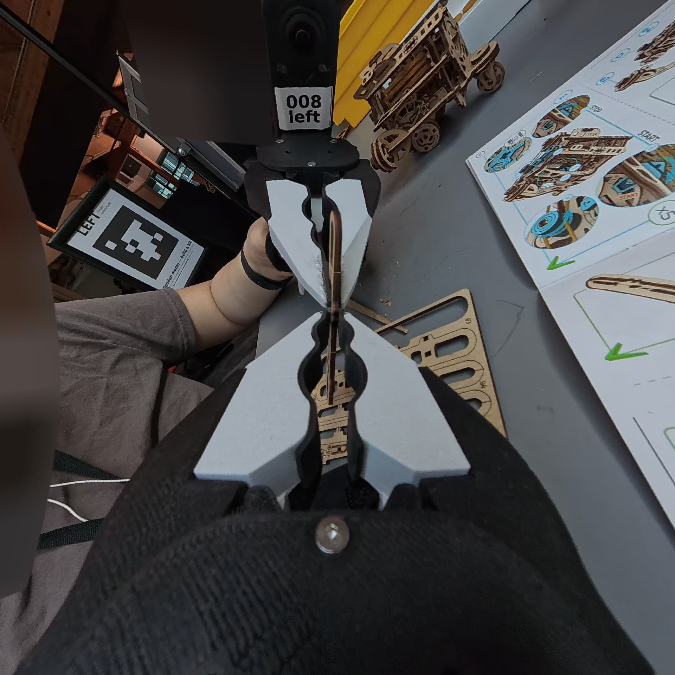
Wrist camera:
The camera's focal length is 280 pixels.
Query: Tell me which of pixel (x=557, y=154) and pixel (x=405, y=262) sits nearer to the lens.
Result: pixel (x=557, y=154)
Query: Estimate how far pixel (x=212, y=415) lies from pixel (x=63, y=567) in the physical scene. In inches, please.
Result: 11.0 in
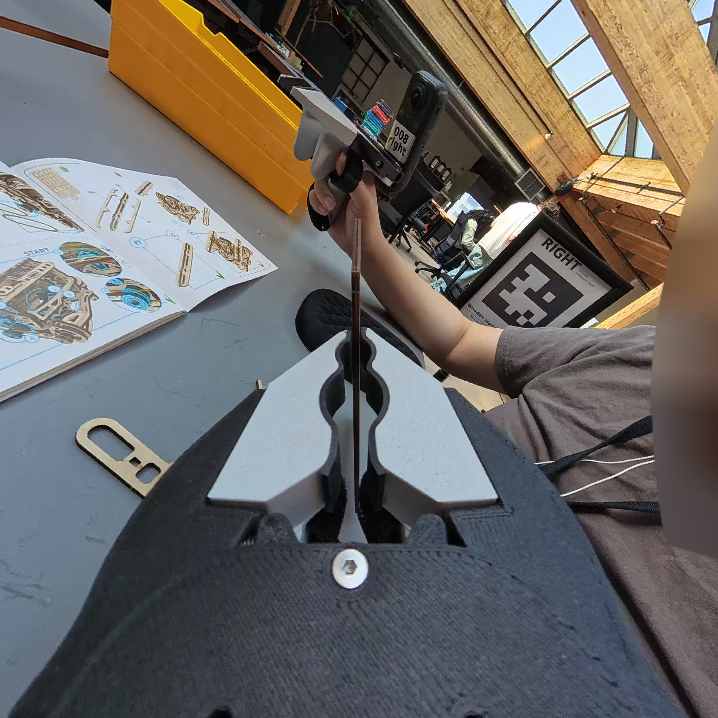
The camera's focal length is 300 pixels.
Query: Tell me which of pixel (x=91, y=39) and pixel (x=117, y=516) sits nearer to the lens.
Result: pixel (x=117, y=516)
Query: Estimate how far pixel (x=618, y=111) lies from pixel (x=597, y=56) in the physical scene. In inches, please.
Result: 34.6 in
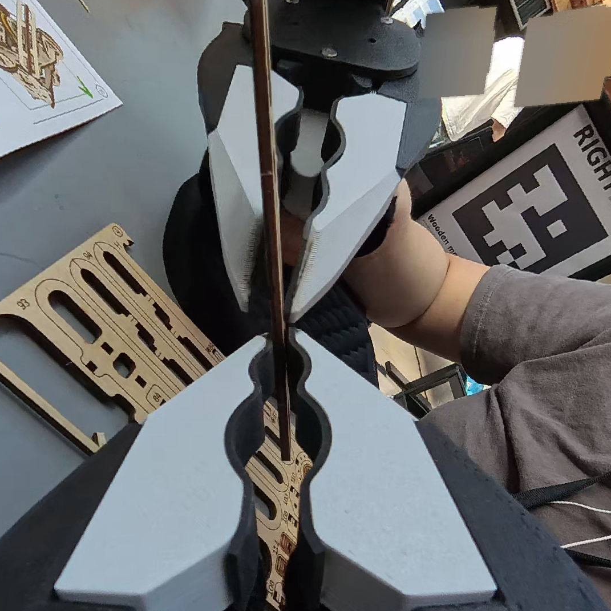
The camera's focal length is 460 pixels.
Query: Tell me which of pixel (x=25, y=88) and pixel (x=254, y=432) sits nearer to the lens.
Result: pixel (x=254, y=432)
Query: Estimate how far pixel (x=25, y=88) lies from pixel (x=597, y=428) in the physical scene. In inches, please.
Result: 15.5 in
